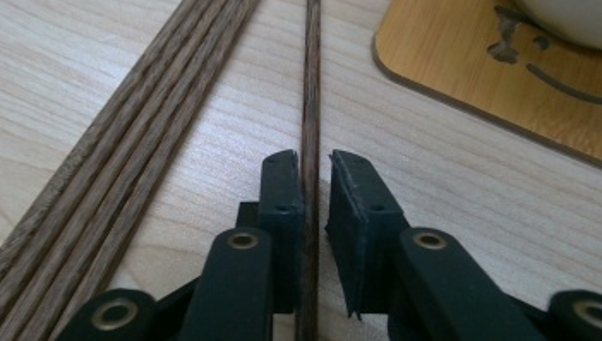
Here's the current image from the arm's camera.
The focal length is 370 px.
<question>Is it point 98,38 or point 156,266 that's closer to the camera? Tell me briefly.</question>
<answer>Should be point 156,266.</answer>
<question>Is point 573,36 less than 9 inches out from the lens? (Y/N)</question>
<answer>Y</answer>
<question>At what distance from the camera does point 95,113 appear? Roughly is fine. Tell me briefly.</question>
<answer>Approximately 5 inches.</answer>
<question>Depth estimate for point 405,192, please. Roughly is fine. Tell me briefly.</question>
<answer>I'd say 5 inches.</answer>
